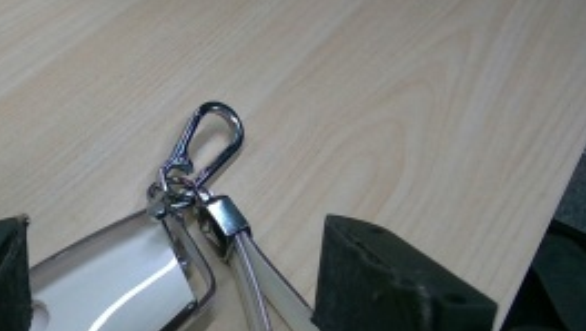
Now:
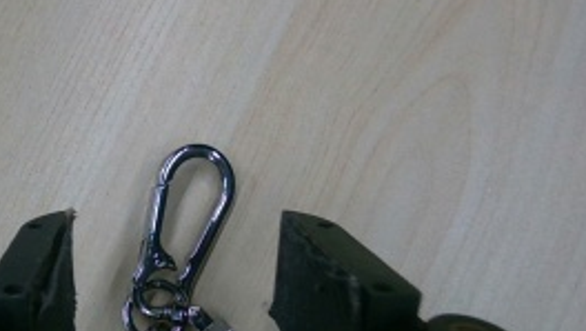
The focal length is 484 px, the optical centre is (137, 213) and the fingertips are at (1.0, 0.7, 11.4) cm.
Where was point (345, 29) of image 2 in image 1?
[327, 83]
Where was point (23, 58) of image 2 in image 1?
[118, 50]
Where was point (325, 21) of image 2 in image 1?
[315, 76]
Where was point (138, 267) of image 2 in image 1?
[167, 160]
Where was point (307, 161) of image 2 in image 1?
[294, 142]
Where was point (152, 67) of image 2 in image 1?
[200, 73]
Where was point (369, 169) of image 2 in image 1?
[335, 156]
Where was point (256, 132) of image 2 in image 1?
[262, 119]
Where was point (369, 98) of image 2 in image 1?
[339, 120]
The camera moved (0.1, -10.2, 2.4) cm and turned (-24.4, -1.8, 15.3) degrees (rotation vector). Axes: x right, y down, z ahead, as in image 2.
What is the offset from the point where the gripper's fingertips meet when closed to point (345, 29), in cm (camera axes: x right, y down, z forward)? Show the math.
Same point in image 1: (327, 83)
Lens distortion: small
With the camera's turn undone = (327, 83) rotated by (24.4, 1.8, -15.3) degrees = (315, -256)
Parallax in y = -256 - 29 = -285 px
Pixels from centre = -256 - 213 = -469 px
Depth = (focal length * move down - pixels from centre * move ahead) / parallax = (484 * (-10.2) - (-469) * 2.4) / (-285) = (-4936.8 - (-1125.6)) / (-285) = -3811.2 / (-285) = 13.4 cm
Right of the camera = (x - centre x) * depth / focal length = (345 - 137) * 13.4 / 484 = 5.8 cm
Down from the camera = (y - centre y) * depth / focal length = (29 - 213) * 13.4 / 484 = -5.1 cm
From the fingertips = (right, down, depth) - fingertips = (5.8, -5.1, 13.4) - (1.0, 0.7, 11.4) = (4.8, -5.8, 2.0) cm
Would closing now pinch that exact spot? no
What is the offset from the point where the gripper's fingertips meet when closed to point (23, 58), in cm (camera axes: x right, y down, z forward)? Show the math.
Same point in image 1: (118, 50)
Lens distortion: small
With the camera's turn undone = (118, 50) rotated by (24.4, 1.8, -15.3) degrees = (43, -221)
Parallax in y = -221 - 58 = -279 px
Pixels from centre = -221 - 213 = -434 px
Depth = (focal length * move down - pixels from centre * move ahead) / parallax = (484 * (-10.2) - (-434) * 2.4) / (-279) = (-4936.8 - (-1041.6)) / (-279) = -3895.2 / (-279) = 14.0 cm
Right of the camera = (x - centre x) * depth / focal length = (23 - 137) * 14.0 / 484 = -3.3 cm
Down from the camera = (y - centre y) * depth / focal length = (58 - 213) * 14.0 / 484 = -4.5 cm
From the fingertips = (right, down, depth) - fingertips = (-3.3, -4.5, 14.0) - (1.0, 0.7, 11.4) = (-4.3, -5.2, 2.6) cm
Would closing now pinch that exact spot? no
